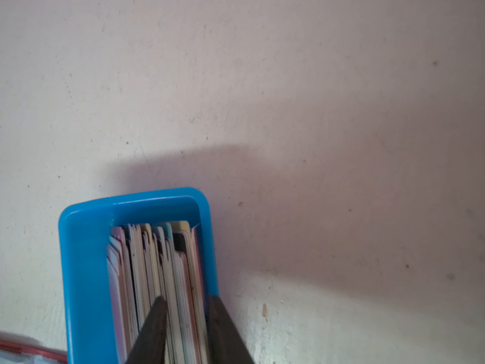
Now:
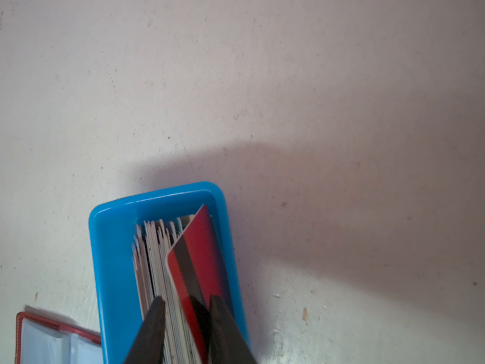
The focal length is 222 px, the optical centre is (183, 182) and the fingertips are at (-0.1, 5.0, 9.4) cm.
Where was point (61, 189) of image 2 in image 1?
[16, 202]
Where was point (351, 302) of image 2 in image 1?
[305, 294]
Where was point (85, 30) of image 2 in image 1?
[37, 33]
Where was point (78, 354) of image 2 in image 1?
out of view
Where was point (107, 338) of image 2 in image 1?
[75, 355]
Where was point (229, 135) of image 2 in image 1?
[186, 138]
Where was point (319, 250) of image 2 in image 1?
[274, 246]
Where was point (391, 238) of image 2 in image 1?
[337, 230]
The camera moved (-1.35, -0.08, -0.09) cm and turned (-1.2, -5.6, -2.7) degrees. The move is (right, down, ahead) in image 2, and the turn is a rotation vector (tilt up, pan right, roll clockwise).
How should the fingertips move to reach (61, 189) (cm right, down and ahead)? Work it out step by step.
Same point in image 1: (16, 202)
Lens distortion: small
Without the rotation = (16, 202) rotated by (1.2, 5.6, 2.7) degrees = (47, 189)
Shift in x = 47 − 61 = -14 px
Pixels from centre = 47 − 183 = -136 px
Depth = (focal length × move right − pixels from centre × move ahead) / shift = (222 × (-1.35) − (-136) × (-0.09)) / (-14) = (-299.7 − 12.24) / (-14) = -311.94 / (-14) = 22.3 cm
Right of the camera = (x − centre x) × depth / focal length = (61 − 183) × 22.3 / 222 = -12.3 cm
Down from the camera = (y − centre y) × depth / focal length = (189 − 182) × 22.3 / 222 = 0.7 cm
From the fingertips = (right, down, depth) − fingertips = (-12.3, 0.7, 22.3) − (-0.1, 5.0, 9.4) = (-12.2, -4.3, 12.9) cm
Would the fingertips close on that exact spot? no
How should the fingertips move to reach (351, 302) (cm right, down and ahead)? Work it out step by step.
Same point in image 1: (305, 294)
Lens distortion: small
Without the rotation = (305, 294) rotated by (1.2, 5.6, 2.7) degrees = (328, 301)
Shift in x = 328 − 351 = -23 px
Pixels from centre = 328 − 183 = 145 px
Depth = (focal length × move right − pixels from centre × move ahead) / shift = (222 × (-1.35) − 145 × (-0.09)) / (-23) = (-299.7 − (-13.05)) / (-23) = -286.65 / (-23) = 12.5 cm
Right of the camera ≈ 9.5 cm
Down from the camera ≈ 6.3 cm
From the fingertips = (right, down, depth) − fingertips = (9.5, 6.3, 12.5) − (-0.1, 5.0, 9.4) = (9.6, 1.3, 3.1) cm
Would the fingertips close on that exact spot? no
